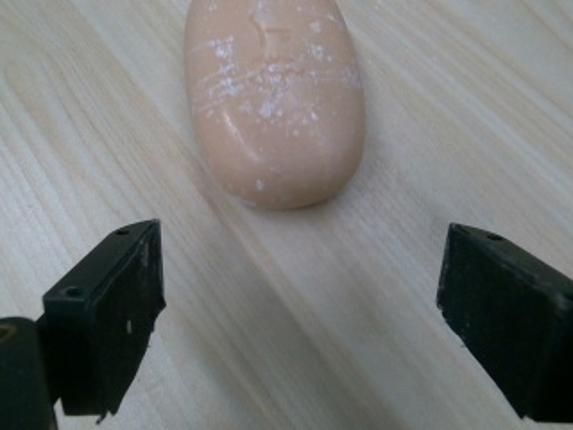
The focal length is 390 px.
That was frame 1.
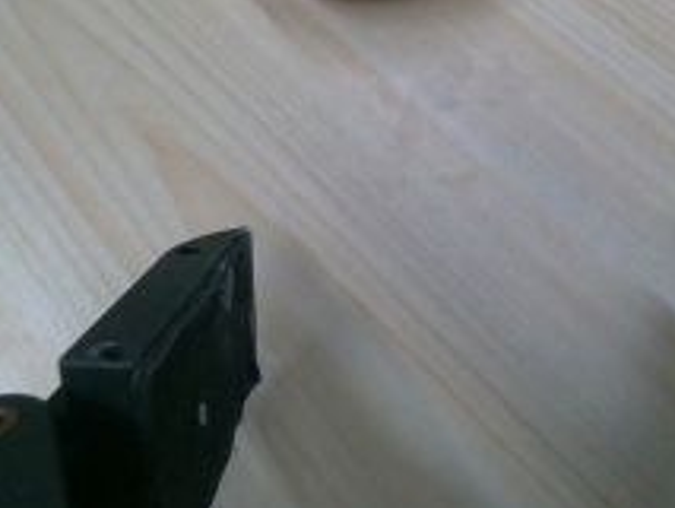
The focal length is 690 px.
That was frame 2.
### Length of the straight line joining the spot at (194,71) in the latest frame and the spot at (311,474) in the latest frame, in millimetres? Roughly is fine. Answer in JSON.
{"estimate_mm": 77}

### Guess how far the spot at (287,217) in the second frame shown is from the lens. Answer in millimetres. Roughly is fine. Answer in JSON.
{"estimate_mm": 121}

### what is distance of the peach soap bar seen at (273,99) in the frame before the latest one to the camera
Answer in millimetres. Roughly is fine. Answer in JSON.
{"estimate_mm": 118}

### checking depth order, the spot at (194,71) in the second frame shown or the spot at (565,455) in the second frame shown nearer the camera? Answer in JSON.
{"estimate": "spot at (565,455) in the second frame shown"}

